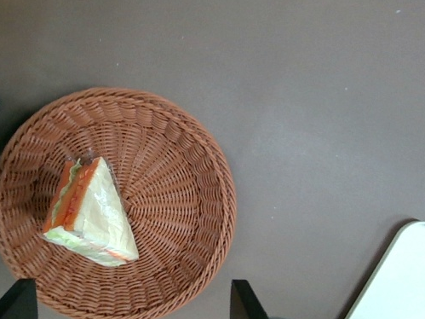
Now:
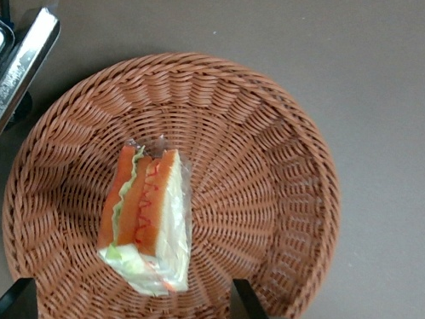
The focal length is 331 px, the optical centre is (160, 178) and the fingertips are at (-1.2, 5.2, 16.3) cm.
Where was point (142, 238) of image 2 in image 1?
[67, 221]
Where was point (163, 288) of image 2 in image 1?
[114, 258]
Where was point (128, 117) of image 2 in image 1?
[67, 139]
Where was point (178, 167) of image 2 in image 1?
[100, 169]
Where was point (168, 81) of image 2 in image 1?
[83, 110]
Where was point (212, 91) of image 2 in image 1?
[118, 110]
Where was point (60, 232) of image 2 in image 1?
[39, 232]
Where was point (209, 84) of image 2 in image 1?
[113, 105]
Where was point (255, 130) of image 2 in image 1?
[161, 129]
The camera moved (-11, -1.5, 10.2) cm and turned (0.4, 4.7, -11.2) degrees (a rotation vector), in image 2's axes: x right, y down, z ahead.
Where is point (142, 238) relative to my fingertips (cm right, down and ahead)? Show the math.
Match in image 1: (67, 221)
Lens distortion: small
Without the rotation = (67, 221) rotated by (-0.4, -4.7, 11.2) degrees = (30, 202)
Disparity in x = 30 - 142 = -112 px
Pixels from centre = 30 - 160 = -130 px
Depth = (focal length * move right - pixels from centre * move ahead) / disparity = (331 * (-11) - (-130) * 10.2) / (-112) = (-3641 - (-1326)) / (-112) = -2315 / (-112) = 20.7 cm
Right of the camera = (x - centre x) * depth / focal length = (142 - 160) * 20.7 / 331 = -1.1 cm
Down from the camera = (y - centre y) * depth / focal length = (238 - 178) * 20.7 / 331 = 3.8 cm
Offset = (right, down, depth) - fingertips = (-1.1, 3.8, 20.7) - (-1.2, 5.2, 16.3) = (0.1, -1.4, 4.4) cm
Would the fingertips close on that exact spot? no
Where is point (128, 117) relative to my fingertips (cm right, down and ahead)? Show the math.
Match in image 1: (67, 139)
Lens distortion: small
Without the rotation = (67, 139) rotated by (-0.4, -4.7, 11.2) degrees = (47, 120)
Disparity in x = 47 - 128 = -81 px
Pixels from centre = 47 - 160 = -113 px
Depth = (focal length * move right - pixels from centre * move ahead) / disparity = (331 * (-11) - (-113) * 10.2) / (-81) = (-3641 - (-1152.6)) / (-81) = -2488.4 / (-81) = 30.7 cm
Right of the camera = (x - centre x) * depth / focal length = (128 - 160) * 30.7 / 331 = -3.0 cm
Down from the camera = (y - centre y) * depth / focal length = (117 - 178) * 30.7 / 331 = -5.7 cm
Offset = (right, down, depth) - fingertips = (-3.0, -5.7, 30.7) - (-1.2, 5.2, 16.3) = (-1.8, -10.9, 14.4) cm
Would the fingertips close on that exact spot? no
